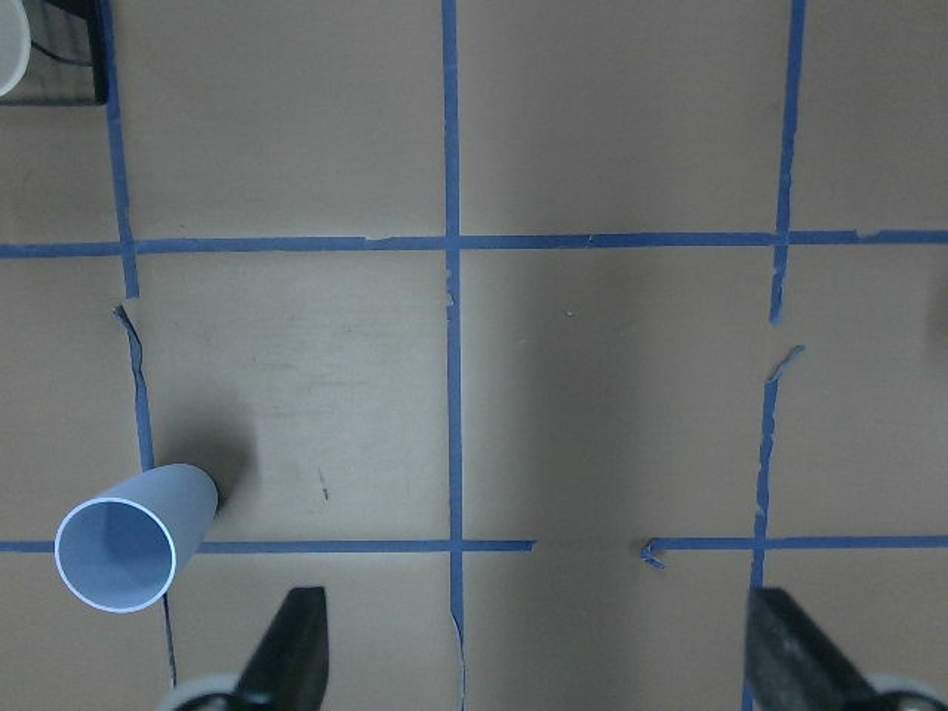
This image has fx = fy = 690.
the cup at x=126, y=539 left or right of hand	left
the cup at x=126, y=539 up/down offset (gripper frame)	down 11.1 cm
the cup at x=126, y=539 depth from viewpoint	50.0 cm
